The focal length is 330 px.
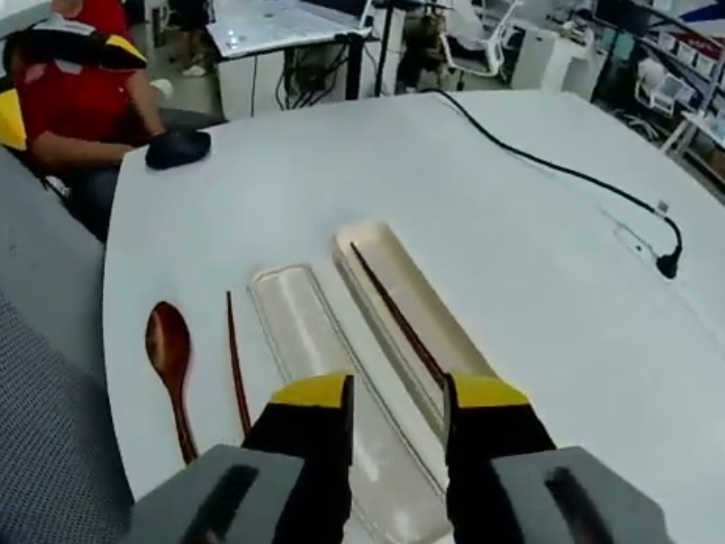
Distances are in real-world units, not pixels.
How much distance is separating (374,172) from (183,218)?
0.230 m

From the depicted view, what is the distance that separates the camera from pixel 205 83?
8.429 feet

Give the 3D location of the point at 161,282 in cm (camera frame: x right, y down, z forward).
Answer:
(-18.5, 1.5, 26.4)

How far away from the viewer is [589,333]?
255 mm

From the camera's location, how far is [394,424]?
207 millimetres

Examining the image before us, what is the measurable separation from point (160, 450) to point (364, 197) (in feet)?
1.030

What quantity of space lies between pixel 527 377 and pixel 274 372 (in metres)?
0.192

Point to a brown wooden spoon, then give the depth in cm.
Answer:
(169, 355), 21.1 cm

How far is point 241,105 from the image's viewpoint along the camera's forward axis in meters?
1.909

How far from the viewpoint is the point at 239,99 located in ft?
6.159

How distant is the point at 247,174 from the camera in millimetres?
373

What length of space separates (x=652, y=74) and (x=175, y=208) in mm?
5336

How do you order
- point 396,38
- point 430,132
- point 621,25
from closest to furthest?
point 430,132 → point 396,38 → point 621,25

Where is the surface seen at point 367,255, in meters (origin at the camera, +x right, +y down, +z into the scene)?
(0.005, -0.014, 0.288)

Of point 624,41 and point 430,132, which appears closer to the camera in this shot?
point 430,132

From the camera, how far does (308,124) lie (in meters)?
0.464

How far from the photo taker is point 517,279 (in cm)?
29.4

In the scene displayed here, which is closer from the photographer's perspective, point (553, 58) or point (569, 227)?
point (569, 227)
